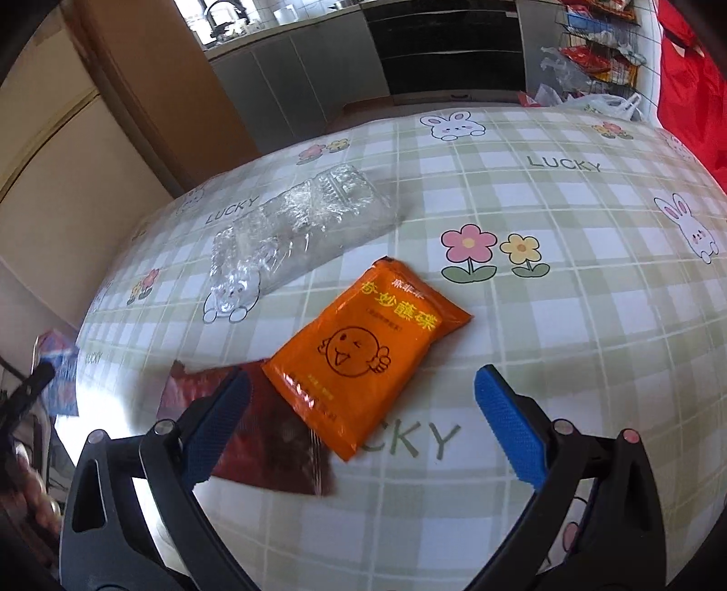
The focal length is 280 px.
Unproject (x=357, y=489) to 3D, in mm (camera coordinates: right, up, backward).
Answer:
(-4, -106, -122)

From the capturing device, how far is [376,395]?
0.14 m

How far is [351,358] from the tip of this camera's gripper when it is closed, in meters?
0.03

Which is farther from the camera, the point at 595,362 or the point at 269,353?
the point at 269,353

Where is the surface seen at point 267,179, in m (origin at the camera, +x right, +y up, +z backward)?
(-0.135, 0.156, -0.352)

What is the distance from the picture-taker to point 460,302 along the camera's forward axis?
0.549ft

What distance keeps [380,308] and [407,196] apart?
12.2 centimetres

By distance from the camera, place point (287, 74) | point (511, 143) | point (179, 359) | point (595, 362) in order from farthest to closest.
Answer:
1. point (287, 74)
2. point (511, 143)
3. point (179, 359)
4. point (595, 362)

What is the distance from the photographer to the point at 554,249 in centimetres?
16.6

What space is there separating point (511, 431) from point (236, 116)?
3.423 ft

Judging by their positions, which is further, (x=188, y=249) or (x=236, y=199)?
(x=236, y=199)

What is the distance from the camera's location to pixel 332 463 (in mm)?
133

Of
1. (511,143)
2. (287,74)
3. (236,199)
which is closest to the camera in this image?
(511,143)

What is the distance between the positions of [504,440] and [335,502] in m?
0.10

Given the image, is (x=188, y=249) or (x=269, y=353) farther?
(x=188, y=249)

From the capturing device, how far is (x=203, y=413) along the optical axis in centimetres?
7.5

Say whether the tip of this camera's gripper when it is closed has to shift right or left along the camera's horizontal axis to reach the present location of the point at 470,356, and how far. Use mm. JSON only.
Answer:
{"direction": "right", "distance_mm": 58}

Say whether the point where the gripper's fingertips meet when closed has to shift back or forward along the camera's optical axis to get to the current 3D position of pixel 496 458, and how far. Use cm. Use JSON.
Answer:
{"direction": "back", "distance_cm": 1.8}

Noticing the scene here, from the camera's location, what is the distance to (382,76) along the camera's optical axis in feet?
4.68

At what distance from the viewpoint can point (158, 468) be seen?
0.05 meters

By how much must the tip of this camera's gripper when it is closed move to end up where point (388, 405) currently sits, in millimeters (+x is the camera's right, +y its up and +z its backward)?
(12, -23, -9)

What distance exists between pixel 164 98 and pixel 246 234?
2.291 feet

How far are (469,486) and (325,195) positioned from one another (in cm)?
23.9

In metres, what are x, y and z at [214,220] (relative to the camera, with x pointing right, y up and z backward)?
(-0.204, 0.097, -0.335)

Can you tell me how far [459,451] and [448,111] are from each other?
0.41 meters

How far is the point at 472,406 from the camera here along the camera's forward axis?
0.429 ft

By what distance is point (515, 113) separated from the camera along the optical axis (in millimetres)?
291
